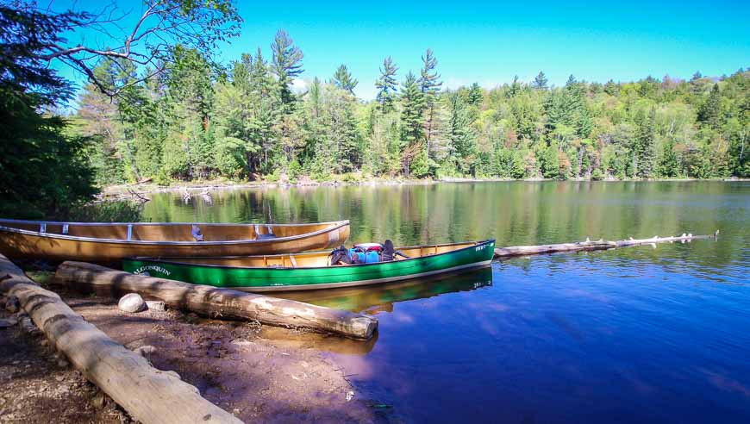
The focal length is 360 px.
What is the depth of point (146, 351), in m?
5.344
